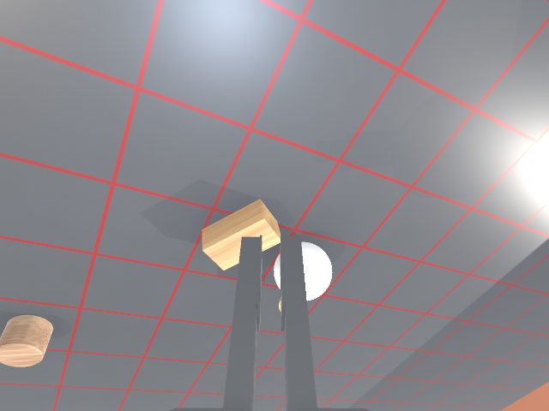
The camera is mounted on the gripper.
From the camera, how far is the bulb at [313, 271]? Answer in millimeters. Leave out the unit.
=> 213
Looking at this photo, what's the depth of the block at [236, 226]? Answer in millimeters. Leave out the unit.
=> 205
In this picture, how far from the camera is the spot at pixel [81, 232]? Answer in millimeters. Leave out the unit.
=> 206
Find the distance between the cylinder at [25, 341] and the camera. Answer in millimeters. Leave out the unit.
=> 228
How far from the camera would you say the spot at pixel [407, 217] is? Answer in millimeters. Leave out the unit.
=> 242
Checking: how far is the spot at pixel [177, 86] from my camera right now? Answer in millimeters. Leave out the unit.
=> 164
